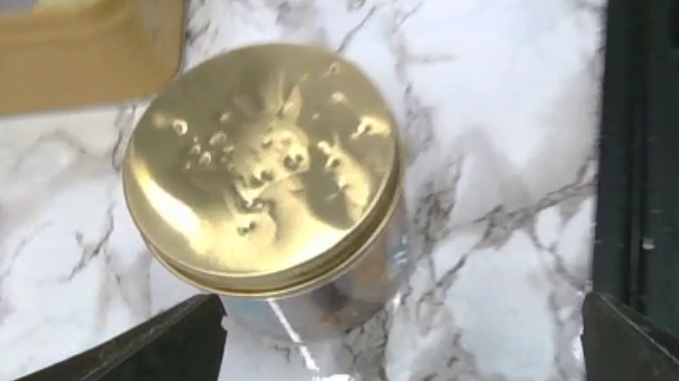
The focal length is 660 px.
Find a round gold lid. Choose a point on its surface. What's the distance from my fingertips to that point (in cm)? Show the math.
Where the fingertips would meet: pixel (396, 311), depth ≈ 14.9 cm
Round gold lid: pixel (261, 169), depth ≈ 18.9 cm
Forward = object depth - fingertip depth = 18.9 - 14.9 = 4.0 cm
Right of the fingertips ≈ -4.1 cm
Down from the fingertips ≈ -3.6 cm
Total distance = √(forward² + right² + down²) = √(4.0² + (-4.1)² + (-3.6)²) = 6.8 cm
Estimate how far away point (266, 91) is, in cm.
20.3
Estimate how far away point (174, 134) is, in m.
0.196
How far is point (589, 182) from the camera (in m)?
0.263
